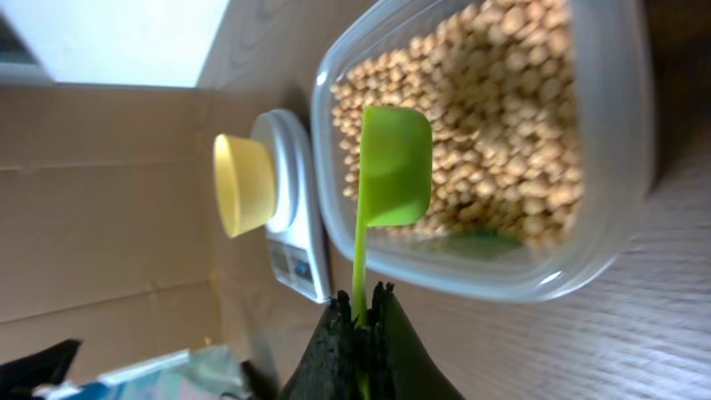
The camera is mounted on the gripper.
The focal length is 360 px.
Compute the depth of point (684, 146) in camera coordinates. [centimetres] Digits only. 12.6
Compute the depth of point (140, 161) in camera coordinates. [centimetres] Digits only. 104.0
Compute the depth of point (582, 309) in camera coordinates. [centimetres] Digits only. 16.3
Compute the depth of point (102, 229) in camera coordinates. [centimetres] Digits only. 99.8
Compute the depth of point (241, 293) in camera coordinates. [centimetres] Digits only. 80.4
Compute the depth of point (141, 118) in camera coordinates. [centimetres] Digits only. 104.1
